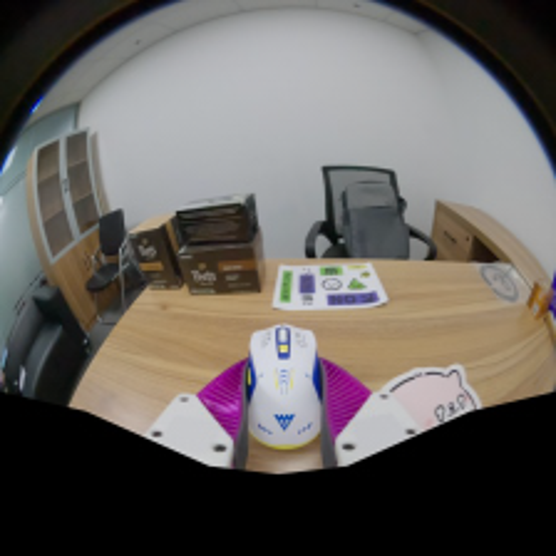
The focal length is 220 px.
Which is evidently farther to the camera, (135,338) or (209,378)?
(135,338)

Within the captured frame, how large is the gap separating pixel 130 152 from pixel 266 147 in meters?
1.27

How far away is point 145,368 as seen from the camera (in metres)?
0.27

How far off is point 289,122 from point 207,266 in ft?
4.32

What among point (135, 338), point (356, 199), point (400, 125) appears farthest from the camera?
point (400, 125)

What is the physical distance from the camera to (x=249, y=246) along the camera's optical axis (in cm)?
35.6

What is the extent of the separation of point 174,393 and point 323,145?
152.6 centimetres

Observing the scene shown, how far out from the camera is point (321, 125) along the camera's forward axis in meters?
1.17

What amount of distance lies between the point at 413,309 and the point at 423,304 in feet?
0.10

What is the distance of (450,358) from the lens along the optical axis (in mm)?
222

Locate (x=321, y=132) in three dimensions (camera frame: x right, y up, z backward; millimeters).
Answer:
(288, 970, -1202)

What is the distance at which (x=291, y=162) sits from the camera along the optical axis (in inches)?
53.16

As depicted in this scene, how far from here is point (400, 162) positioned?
3.957ft

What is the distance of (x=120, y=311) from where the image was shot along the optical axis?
5.093 ft

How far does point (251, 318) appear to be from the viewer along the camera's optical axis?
351 mm

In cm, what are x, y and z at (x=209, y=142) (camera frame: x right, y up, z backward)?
(-50.3, 98.7, -131.1)

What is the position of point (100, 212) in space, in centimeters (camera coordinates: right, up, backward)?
(-180.7, 66.2, -155.1)

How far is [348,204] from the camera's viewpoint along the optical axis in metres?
0.96

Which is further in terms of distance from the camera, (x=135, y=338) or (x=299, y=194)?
(x=299, y=194)

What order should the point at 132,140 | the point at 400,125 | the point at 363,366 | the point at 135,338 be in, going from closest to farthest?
the point at 363,366 < the point at 135,338 < the point at 400,125 < the point at 132,140

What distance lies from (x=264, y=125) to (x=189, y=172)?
0.67 meters

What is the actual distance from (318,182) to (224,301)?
1.29 meters

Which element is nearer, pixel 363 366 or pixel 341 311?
pixel 363 366
